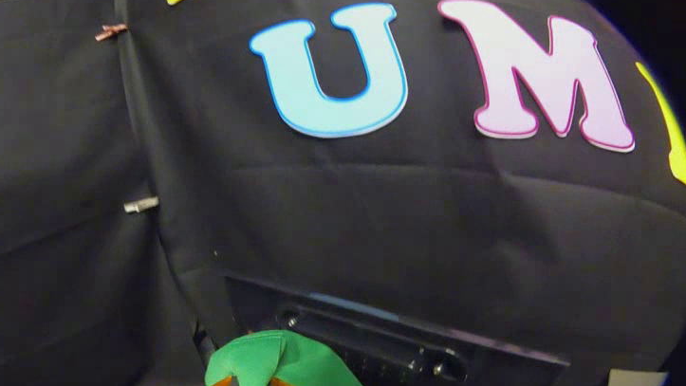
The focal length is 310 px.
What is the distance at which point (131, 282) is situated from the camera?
790mm

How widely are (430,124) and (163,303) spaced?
1.01 m

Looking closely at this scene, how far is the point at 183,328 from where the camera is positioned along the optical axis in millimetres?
873

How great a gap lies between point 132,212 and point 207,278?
354 mm

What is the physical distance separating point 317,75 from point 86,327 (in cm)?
105.4

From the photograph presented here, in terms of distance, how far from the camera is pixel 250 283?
28.4cm

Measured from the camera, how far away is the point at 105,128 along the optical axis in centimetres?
75.7

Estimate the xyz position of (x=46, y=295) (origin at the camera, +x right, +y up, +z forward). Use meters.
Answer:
(-0.840, -0.303, 0.539)

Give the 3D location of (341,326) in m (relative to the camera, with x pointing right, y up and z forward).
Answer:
(0.003, -0.128, 0.242)

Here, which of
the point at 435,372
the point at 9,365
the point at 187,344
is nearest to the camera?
the point at 435,372

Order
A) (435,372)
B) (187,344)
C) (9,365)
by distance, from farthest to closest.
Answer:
(187,344), (9,365), (435,372)

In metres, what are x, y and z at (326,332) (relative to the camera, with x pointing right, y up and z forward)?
(-0.009, -0.135, 0.242)

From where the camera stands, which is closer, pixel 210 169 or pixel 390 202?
pixel 390 202

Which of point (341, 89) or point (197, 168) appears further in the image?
point (197, 168)

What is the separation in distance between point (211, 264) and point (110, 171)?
1.572ft

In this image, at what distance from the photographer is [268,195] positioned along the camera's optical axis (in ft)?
2.44

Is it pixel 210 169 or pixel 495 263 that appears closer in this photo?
pixel 495 263

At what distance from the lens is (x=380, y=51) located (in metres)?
0.55

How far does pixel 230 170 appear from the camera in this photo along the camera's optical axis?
2.513ft

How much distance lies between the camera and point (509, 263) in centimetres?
54.7

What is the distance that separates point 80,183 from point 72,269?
1.010 feet

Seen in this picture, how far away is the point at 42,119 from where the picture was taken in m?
0.58

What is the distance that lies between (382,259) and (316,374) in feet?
1.81
